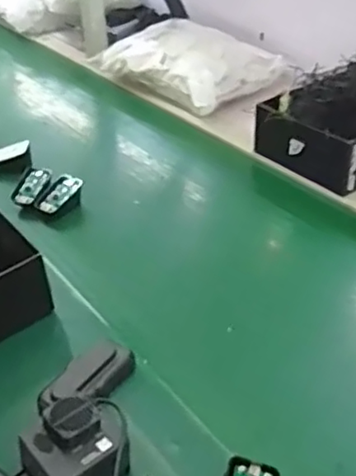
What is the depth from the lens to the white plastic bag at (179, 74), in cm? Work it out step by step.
Edge pixels: (91, 59), (290, 70)
Physical size across the line of sight ≈ 40.6 cm
Size in the image = sqrt((290 - 91)^2 + (70 - 59)^2) = 199 px
Focal length ≈ 640 px
Depth = focal length * physical size / size in the image = 640 * 40.6 / 199 = 130.6 cm
